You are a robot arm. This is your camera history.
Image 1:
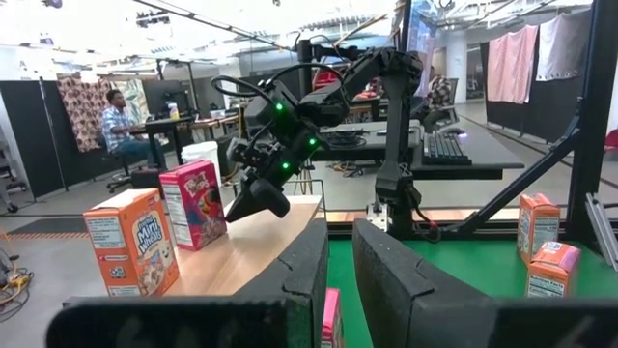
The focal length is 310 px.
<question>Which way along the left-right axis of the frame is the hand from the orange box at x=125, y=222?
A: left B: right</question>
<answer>B</answer>
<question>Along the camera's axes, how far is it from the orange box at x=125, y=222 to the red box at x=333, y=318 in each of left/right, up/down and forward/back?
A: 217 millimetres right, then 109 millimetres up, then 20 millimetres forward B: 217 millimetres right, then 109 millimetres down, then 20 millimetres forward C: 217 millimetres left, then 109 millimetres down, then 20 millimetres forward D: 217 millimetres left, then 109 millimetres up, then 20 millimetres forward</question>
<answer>B</answer>
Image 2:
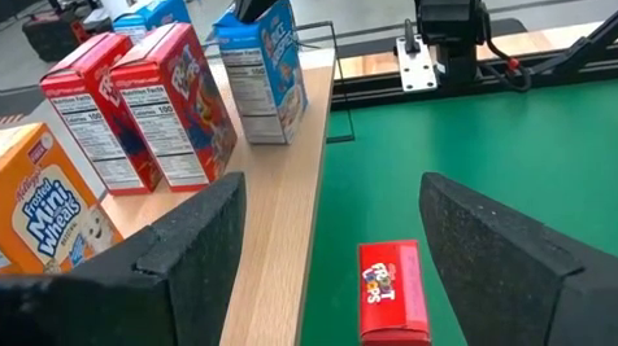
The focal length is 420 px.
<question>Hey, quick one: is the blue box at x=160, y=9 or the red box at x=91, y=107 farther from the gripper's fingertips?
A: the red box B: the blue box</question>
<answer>B</answer>
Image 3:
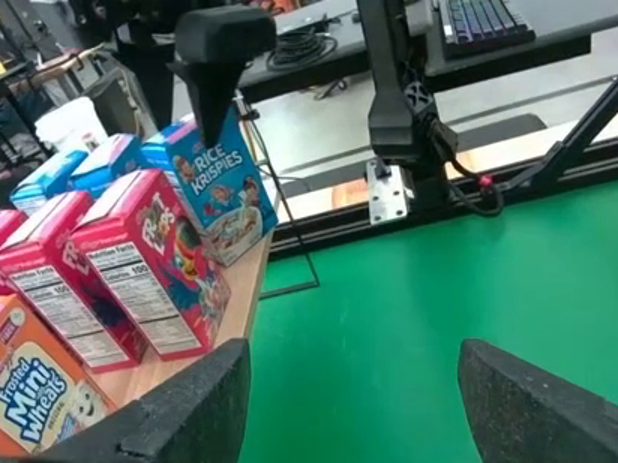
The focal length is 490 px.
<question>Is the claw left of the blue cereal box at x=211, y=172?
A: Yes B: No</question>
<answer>B</answer>
